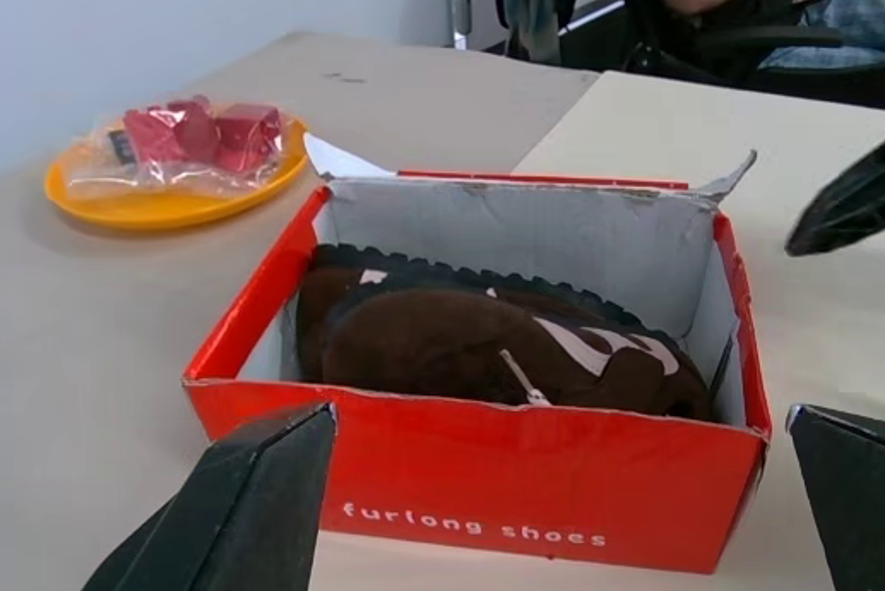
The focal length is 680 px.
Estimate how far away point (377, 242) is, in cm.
31.6
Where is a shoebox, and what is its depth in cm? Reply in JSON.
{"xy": [553, 482], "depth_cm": 22.3}
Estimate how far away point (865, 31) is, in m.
1.05
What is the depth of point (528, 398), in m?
0.23
